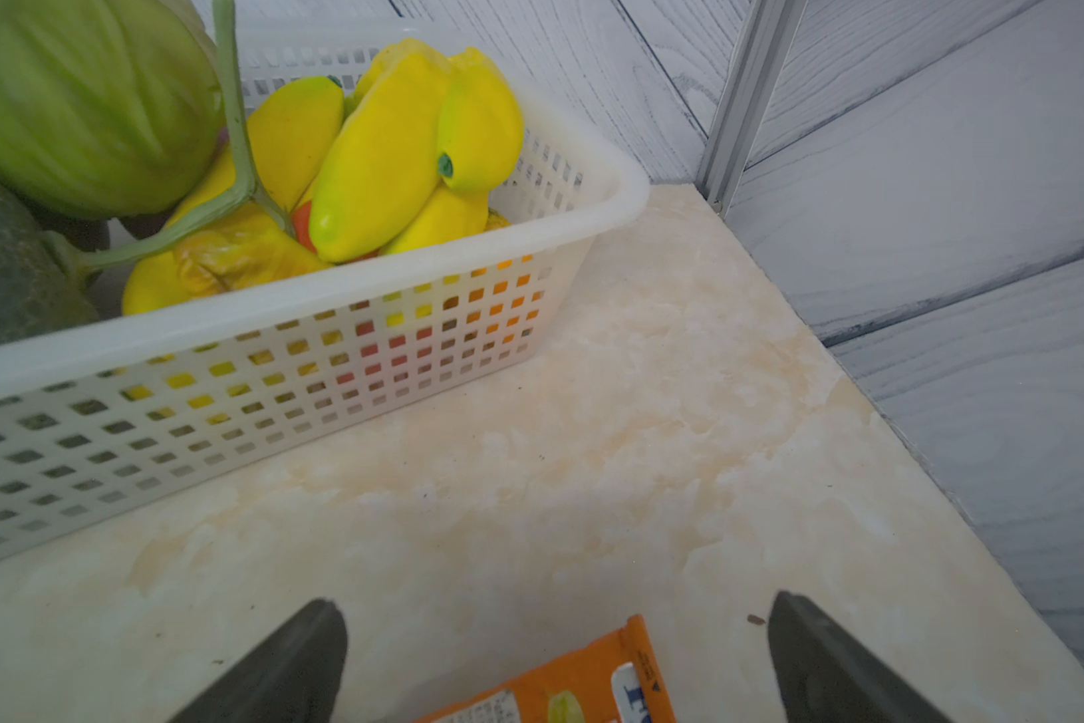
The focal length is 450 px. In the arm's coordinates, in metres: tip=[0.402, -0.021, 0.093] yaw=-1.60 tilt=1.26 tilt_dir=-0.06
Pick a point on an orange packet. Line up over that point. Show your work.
Orange packet: pixel (571, 686)
Going straight down, the gripper lands at: (542, 670)
Offset right in the image ≈ 0.009 m
Offset up in the image ≈ -0.004 m
Image right, in the arm's axes = (cos(yaw), sin(yaw)) = (cos(-1.60), sin(-1.60)) = (-0.029, -1.000)
Image up, in the arm's axes = (-sin(yaw), cos(yaw)) = (1.000, -0.029)
Move = offset right · image right + offset up · image up = 0.009 · (-0.029, -1.000) + (-0.004) · (1.000, -0.029) = (-0.004, -0.009) m
Target = tip + move = (0.402, -0.021) + (-0.004, -0.009) = (0.398, -0.030) m
Distance to move = √((-0.004)² + (-0.009)²) = 0.010 m
Lined up before the move (within 0.02 m)? 0.010 < 0.02, so yes
